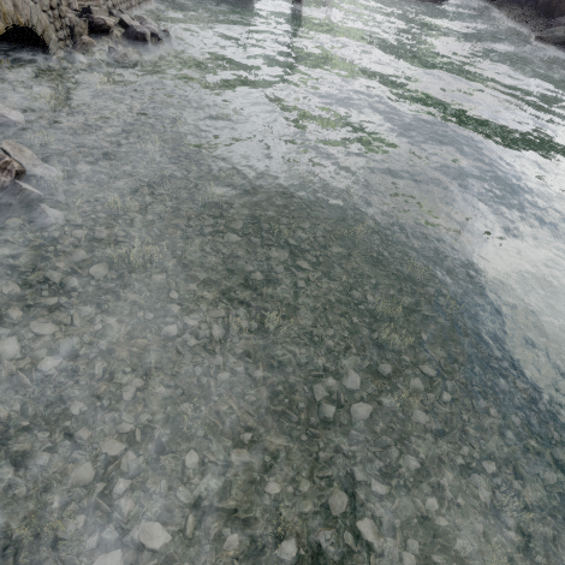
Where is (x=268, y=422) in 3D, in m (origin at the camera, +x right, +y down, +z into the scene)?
(-0.14, 1.49, 4.00)

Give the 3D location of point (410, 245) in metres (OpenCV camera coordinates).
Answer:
(2.33, -0.65, 6.92)

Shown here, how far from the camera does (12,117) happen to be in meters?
7.06

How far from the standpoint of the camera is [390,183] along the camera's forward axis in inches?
335

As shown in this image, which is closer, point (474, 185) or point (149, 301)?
point (149, 301)

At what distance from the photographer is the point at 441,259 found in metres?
6.78

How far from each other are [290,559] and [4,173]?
5.73 meters

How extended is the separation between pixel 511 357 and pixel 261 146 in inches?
256

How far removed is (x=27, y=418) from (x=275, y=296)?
308 cm

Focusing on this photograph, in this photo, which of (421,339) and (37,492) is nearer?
(37,492)

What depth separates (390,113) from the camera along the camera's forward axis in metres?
12.0

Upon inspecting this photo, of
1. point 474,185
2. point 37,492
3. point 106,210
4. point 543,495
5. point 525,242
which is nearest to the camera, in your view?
point 37,492

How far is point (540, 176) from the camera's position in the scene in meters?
10.4

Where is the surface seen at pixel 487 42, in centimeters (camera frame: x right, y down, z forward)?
(1191, -1379, 2256)

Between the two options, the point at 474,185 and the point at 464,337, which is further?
the point at 474,185

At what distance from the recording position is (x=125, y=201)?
20.3 feet

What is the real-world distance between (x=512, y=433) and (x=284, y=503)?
290cm

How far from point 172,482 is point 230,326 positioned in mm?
1873

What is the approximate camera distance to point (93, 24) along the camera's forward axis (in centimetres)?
1039

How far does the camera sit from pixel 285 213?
271 inches

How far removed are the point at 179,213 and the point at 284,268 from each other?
6.39 feet

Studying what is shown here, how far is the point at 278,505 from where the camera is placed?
11.2ft

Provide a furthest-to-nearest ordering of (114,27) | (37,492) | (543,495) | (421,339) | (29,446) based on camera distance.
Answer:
(114,27) > (421,339) > (543,495) > (29,446) > (37,492)
